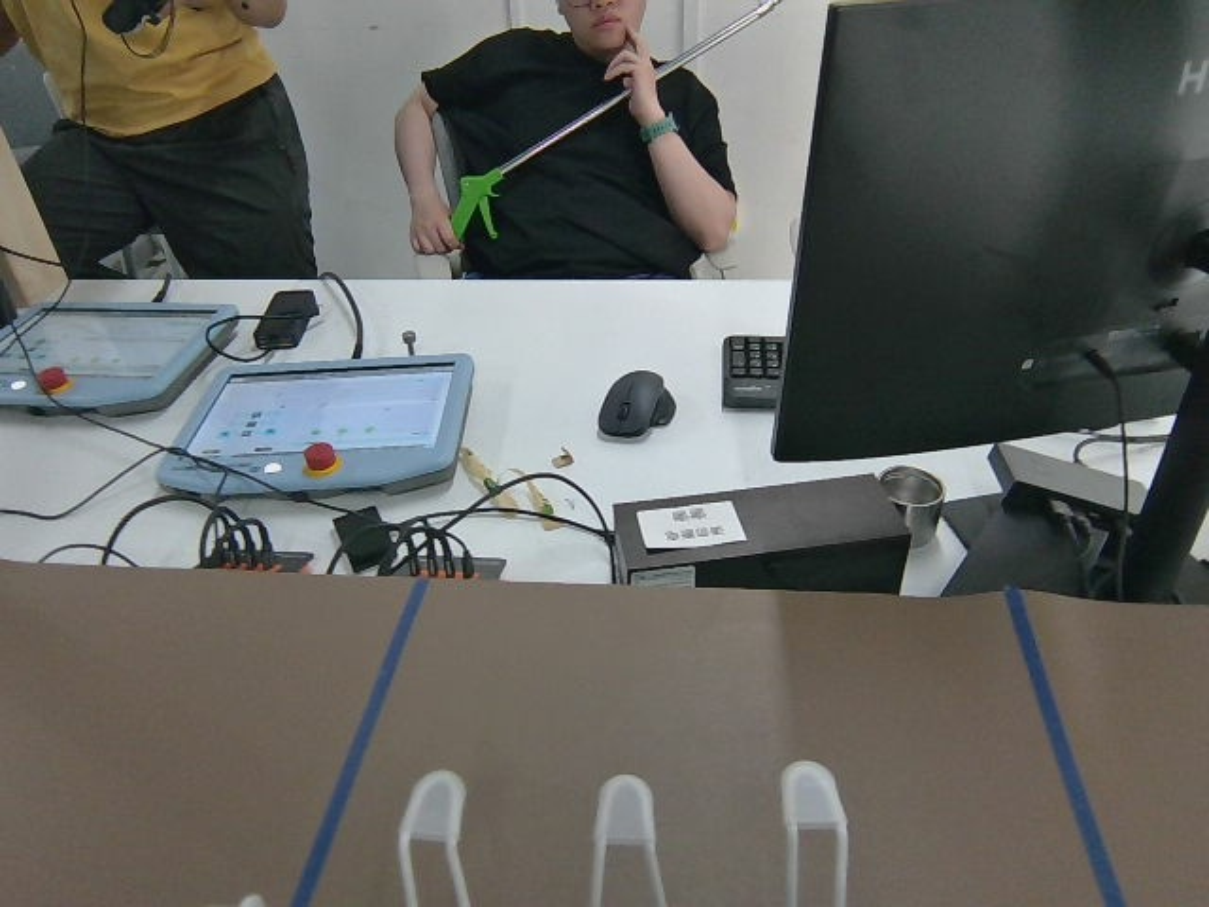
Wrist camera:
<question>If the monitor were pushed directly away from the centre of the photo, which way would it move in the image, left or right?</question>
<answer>right</answer>
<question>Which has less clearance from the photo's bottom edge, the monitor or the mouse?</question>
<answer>the mouse</answer>
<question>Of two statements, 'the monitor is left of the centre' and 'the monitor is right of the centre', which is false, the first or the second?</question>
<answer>the first</answer>
